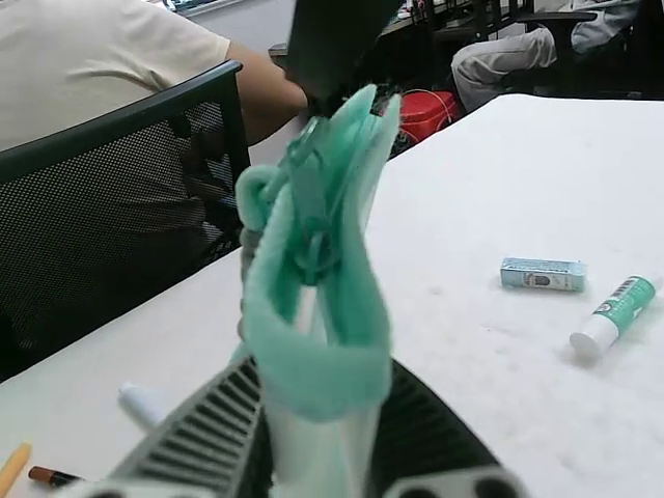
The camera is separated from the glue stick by 29.1cm.
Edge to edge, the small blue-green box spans 2.1cm.
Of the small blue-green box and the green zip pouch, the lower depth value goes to the green zip pouch.
